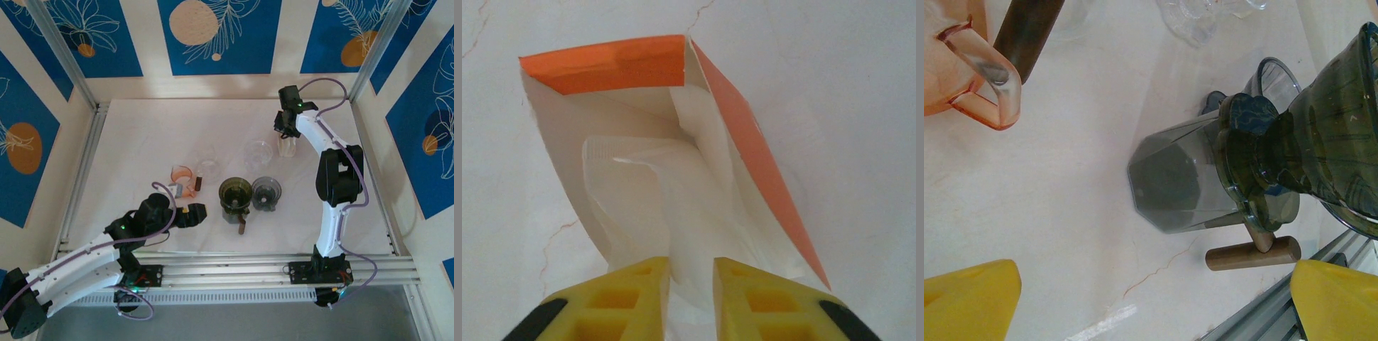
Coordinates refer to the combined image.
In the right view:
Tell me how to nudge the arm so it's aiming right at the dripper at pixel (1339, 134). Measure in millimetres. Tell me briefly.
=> Just 78 millimetres right and 34 millimetres up.
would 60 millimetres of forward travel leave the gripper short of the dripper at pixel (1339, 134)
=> no
